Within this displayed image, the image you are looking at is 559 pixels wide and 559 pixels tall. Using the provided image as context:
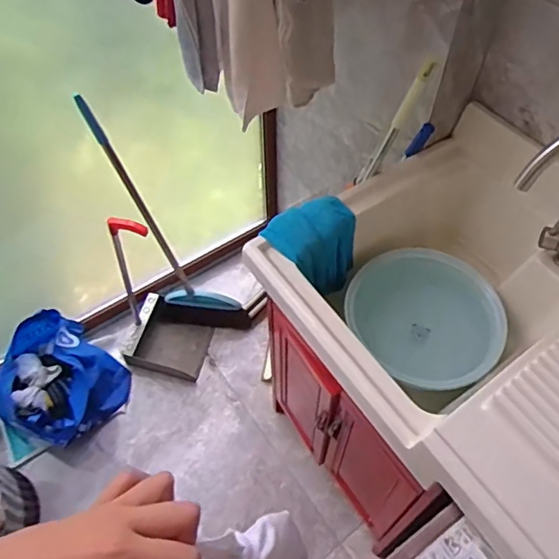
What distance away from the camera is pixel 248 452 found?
1.649m

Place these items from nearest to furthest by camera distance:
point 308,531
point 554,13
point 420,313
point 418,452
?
point 418,452 < point 554,13 < point 420,313 < point 308,531

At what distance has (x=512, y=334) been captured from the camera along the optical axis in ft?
3.490

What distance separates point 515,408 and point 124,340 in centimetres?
136.5

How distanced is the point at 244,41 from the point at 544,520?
2.736 feet

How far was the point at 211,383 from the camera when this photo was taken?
176.3 cm

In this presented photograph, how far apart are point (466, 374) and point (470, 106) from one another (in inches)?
22.85

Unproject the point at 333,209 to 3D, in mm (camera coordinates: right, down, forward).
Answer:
(111, -144, 1037)

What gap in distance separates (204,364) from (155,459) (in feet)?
1.080

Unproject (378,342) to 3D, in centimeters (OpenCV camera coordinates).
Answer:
(22.6, 14.0, 116.5)

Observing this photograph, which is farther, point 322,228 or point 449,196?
point 449,196

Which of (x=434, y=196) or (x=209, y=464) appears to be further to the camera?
(x=209, y=464)

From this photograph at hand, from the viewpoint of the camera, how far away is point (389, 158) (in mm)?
1194

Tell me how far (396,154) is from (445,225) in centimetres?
21.3

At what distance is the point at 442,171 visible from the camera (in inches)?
46.22

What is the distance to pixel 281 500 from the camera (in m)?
1.577

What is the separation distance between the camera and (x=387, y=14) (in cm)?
102.5

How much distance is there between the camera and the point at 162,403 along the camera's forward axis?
172.2cm

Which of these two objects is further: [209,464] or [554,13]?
[209,464]

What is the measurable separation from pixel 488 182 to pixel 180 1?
76.1cm

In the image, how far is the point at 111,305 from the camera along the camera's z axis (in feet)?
5.952

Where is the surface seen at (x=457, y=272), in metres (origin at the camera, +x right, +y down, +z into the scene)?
(0.367, -0.016, 1.041)

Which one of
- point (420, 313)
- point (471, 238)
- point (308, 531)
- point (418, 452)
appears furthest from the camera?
point (308, 531)
